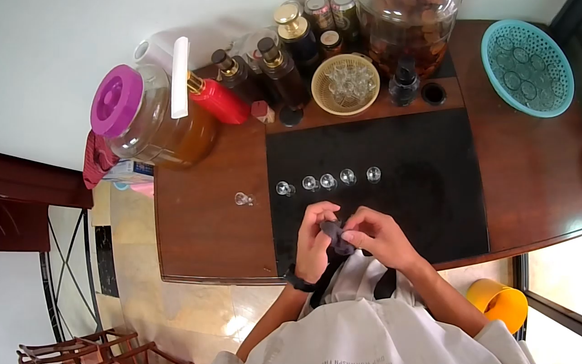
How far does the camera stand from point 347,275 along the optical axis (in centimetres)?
46.4

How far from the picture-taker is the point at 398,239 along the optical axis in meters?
0.394

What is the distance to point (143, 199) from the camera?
5.592 ft

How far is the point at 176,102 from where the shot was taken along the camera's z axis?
20.77 inches

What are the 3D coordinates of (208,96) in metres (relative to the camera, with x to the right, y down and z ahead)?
(-0.200, -0.201, 0.626)

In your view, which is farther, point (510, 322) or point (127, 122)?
point (510, 322)

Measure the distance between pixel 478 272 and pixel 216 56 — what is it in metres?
1.444

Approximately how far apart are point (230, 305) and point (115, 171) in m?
1.027

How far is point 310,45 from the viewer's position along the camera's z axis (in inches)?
25.50

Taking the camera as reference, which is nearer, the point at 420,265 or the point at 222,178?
the point at 420,265

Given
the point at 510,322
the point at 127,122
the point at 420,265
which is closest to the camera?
the point at 420,265

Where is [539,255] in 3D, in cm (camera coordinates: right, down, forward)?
(139.5, 42.7, 107.8)

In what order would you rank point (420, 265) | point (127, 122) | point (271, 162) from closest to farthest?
point (420, 265) < point (127, 122) < point (271, 162)

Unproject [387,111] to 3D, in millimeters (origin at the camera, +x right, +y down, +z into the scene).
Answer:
(240, -180, 665)

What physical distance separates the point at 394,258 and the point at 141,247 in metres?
1.805

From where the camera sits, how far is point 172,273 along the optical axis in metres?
0.790

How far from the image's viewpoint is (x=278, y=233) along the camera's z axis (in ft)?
2.313

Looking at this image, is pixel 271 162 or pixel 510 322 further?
pixel 510 322

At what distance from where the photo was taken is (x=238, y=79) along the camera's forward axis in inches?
23.72

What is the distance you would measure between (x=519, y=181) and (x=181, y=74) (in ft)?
2.756

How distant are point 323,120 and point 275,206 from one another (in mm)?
254

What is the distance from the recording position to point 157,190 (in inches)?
32.78

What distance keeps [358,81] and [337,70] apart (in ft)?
0.193
